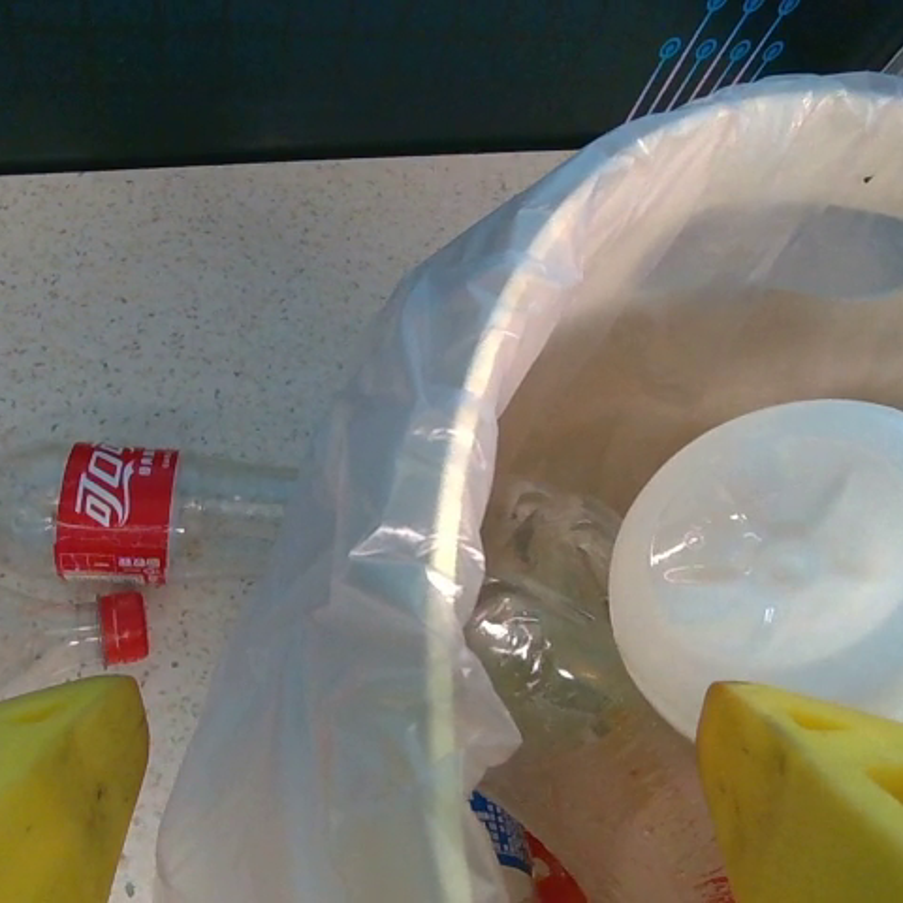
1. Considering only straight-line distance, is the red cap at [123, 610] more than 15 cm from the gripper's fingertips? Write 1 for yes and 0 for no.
1
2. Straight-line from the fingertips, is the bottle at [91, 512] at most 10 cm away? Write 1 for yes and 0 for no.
0
